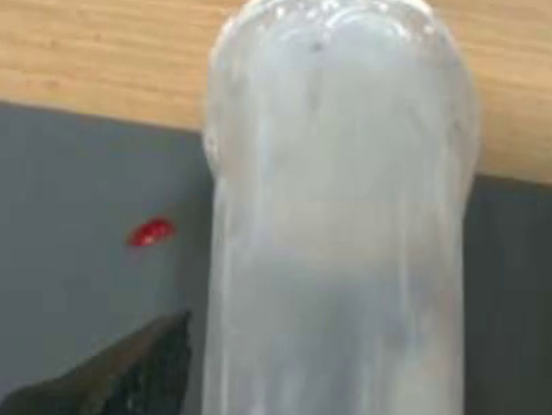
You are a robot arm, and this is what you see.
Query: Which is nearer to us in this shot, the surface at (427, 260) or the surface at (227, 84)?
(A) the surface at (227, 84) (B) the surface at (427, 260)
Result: B
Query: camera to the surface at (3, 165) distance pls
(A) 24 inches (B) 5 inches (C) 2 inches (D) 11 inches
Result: D
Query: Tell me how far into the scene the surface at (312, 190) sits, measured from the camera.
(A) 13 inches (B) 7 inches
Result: B
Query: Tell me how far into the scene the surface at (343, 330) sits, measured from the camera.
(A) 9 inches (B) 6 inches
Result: B
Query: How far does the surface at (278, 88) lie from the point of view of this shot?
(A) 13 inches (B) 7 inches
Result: B
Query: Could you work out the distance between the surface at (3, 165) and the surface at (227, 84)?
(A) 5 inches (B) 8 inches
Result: A
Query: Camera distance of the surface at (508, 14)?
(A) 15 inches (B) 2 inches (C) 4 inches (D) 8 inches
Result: A
